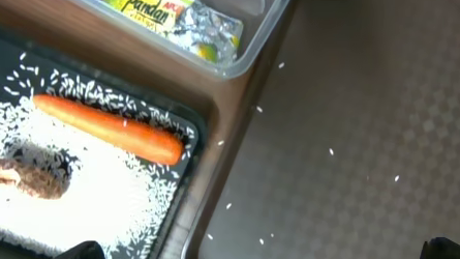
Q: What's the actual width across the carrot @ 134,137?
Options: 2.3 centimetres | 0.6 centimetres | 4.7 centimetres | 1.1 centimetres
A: 2.3 centimetres
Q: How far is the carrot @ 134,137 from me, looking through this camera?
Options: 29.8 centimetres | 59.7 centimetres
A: 29.8 centimetres
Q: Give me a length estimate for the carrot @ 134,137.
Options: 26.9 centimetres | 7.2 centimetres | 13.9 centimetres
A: 13.9 centimetres
